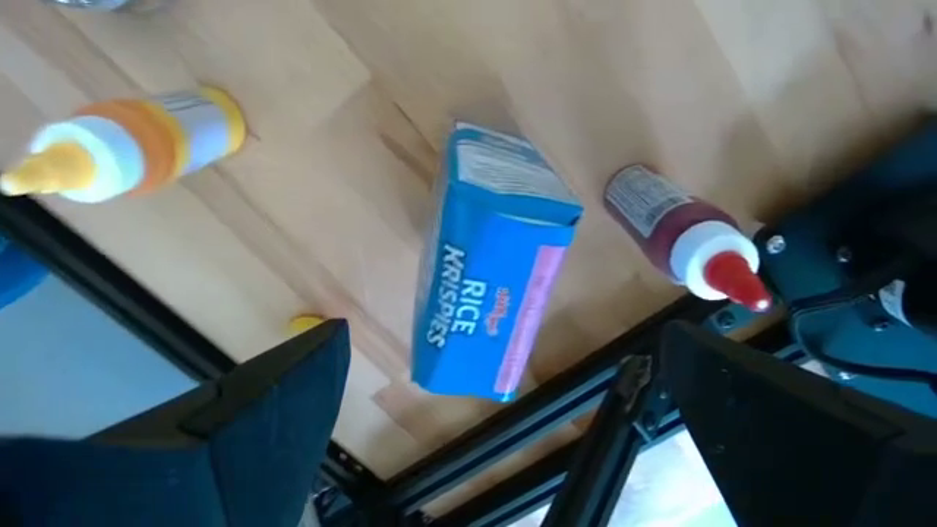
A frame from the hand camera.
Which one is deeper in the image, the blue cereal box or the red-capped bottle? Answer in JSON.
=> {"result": "red-capped bottle"}
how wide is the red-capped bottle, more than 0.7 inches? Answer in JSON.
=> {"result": true}
